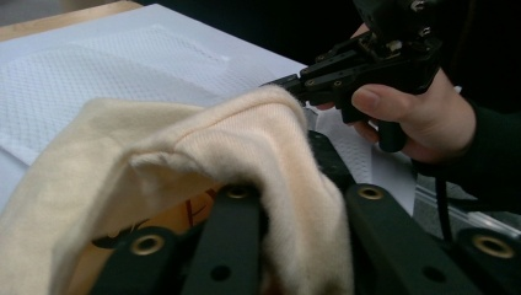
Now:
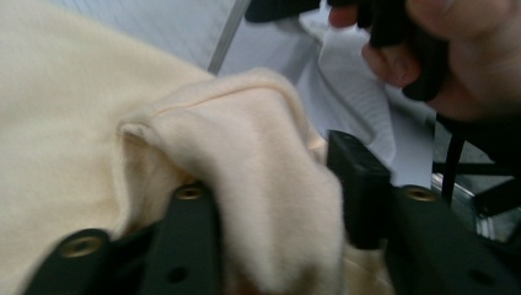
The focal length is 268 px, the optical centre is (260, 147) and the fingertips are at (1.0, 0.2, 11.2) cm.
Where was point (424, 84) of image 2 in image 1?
[391, 141]
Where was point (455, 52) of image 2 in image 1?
[401, 124]
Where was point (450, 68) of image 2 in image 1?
[404, 132]
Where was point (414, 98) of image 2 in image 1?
[387, 150]
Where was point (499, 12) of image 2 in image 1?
[405, 108]
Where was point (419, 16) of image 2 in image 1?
[361, 110]
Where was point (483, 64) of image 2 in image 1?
[418, 130]
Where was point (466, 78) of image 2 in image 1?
[414, 137]
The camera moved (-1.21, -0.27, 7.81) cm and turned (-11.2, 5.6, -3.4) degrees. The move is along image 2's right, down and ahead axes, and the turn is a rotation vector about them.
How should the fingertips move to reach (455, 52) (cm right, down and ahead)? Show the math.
Same point in image 1: (401, 124)
Lens distortion: small
With the camera's turn undone = (401, 124) rotated by (11.2, -5.6, 3.4) degrees = (376, 80)
Disparity in x = 376 - 455 = -79 px
Pixels from centre = 376 - 260 = 116 px
Depth = (focal length × move right - pixels from centre × move ahead) / disparity = (268 × (-1.21) - 116 × 7.81) / (-79) = (-324.28 - 905.96) / (-79) = -1230.24 / (-79) = 15.6 cm
Right of the camera ≈ 11.5 cm
Down from the camera ≈ -5.6 cm
Offset = (right, down, depth) - fingertips = (11.5, -5.6, 15.6) - (1.0, 0.2, 11.2) = (10.5, -5.8, 4.4) cm
Between the fingers? no
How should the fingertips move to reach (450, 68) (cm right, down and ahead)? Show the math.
Same point in image 1: (404, 132)
Lens distortion: small
With the camera's turn undone = (404, 132) rotated by (11.2, -5.6, 3.4) degrees = (377, 88)
Disparity in x = 377 - 450 = -73 px
Pixels from centre = 377 - 260 = 117 px
Depth = (focal length × move right - pixels from centre × move ahead) / disparity = (268 × (-1.21) - 117 × 7.81) / (-73) = (-324.28 - 913.77) / (-73) = -1238.05 / (-73) = 17.0 cm
Right of the camera ≈ 12.2 cm
Down from the camera ≈ -5.1 cm
Offset = (right, down, depth) - fingertips = (12.2, -5.1, 17.0) - (1.0, 0.2, 11.2) = (11.2, -5.3, 5.8) cm
Between the fingers? no
